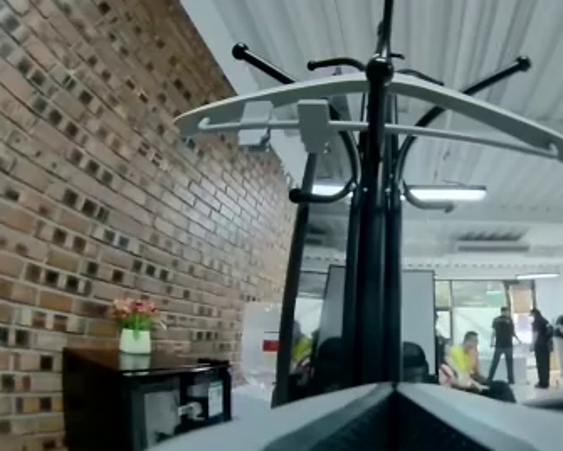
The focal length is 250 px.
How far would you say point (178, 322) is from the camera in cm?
108.7

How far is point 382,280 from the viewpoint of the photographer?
213mm

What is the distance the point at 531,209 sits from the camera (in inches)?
84.63

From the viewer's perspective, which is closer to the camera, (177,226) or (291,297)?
(291,297)

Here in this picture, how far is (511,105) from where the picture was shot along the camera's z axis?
126.5 cm

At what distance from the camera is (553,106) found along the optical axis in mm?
1077

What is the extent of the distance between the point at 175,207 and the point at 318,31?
1.259 m

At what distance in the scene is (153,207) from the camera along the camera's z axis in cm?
104.3

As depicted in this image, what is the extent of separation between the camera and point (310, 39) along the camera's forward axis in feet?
4.752

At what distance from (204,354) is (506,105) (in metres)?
2.467

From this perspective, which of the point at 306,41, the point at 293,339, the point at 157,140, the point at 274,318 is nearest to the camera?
the point at 293,339

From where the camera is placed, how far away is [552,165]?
4.919ft

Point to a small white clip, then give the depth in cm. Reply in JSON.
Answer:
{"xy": [315, 130], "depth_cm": 23.2}

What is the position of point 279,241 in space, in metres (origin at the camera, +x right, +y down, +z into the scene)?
(-0.015, 0.117, 1.945)

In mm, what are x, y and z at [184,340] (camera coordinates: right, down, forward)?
(-450, 478, 1088)

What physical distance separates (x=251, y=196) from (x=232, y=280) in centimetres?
51.9

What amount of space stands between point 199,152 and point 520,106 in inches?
82.35

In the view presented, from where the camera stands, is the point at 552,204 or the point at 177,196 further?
the point at 552,204
